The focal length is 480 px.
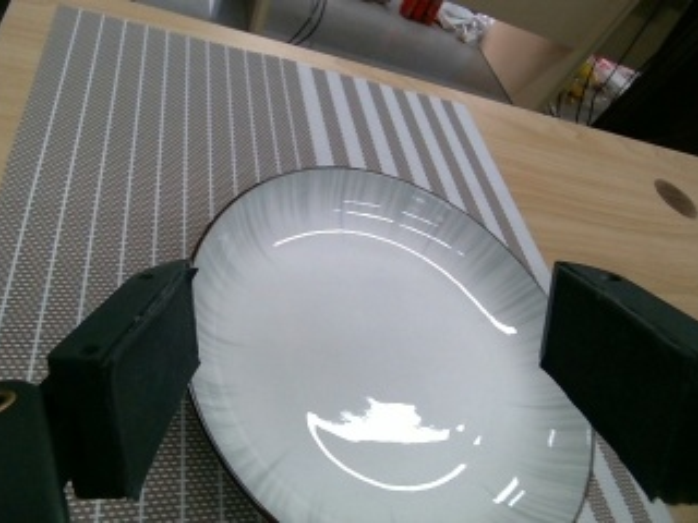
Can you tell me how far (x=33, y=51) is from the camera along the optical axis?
24.2cm

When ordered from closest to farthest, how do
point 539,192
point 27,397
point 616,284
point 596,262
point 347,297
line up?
1. point 27,397
2. point 616,284
3. point 347,297
4. point 596,262
5. point 539,192

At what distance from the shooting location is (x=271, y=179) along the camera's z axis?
209 millimetres

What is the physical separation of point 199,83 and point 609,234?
314mm

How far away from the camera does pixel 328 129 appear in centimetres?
30.4

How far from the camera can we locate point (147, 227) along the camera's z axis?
0.682 ft

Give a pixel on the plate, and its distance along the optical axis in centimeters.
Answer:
(380,338), 22.4 centimeters

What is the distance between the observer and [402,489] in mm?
186

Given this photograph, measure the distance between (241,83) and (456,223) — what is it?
0.161 m

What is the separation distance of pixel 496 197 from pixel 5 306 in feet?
0.956

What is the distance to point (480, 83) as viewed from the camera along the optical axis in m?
2.033

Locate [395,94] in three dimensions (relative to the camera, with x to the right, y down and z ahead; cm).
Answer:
(3.6, -12.8, 36.6)

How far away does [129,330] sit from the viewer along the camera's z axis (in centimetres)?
6.8

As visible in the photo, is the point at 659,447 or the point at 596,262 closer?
the point at 659,447

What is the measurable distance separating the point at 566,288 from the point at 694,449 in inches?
1.24

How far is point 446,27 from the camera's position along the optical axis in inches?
87.84

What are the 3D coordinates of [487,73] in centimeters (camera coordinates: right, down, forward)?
(61.4, -84.1, 212.8)

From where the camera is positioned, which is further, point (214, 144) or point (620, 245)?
point (620, 245)
